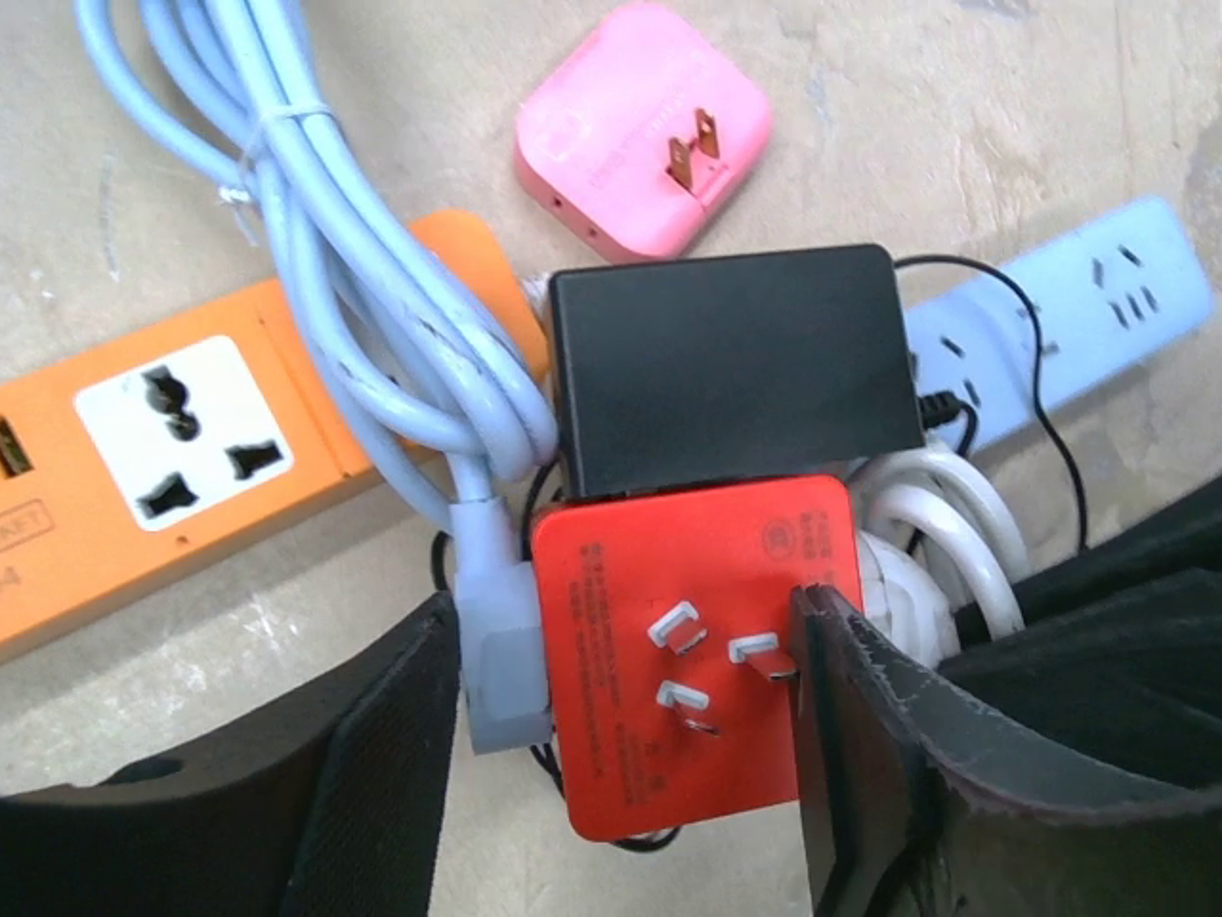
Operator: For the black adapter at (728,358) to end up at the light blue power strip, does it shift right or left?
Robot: right
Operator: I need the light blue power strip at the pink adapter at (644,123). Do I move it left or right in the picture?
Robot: left
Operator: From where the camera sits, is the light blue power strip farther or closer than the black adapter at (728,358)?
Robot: farther
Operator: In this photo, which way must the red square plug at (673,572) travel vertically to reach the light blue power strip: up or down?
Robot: up
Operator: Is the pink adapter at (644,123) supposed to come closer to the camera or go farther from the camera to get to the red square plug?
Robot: closer
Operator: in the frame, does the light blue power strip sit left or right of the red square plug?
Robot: right
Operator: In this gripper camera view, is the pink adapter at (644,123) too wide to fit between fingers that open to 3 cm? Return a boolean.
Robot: true
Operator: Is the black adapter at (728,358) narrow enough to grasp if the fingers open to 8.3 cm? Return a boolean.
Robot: true
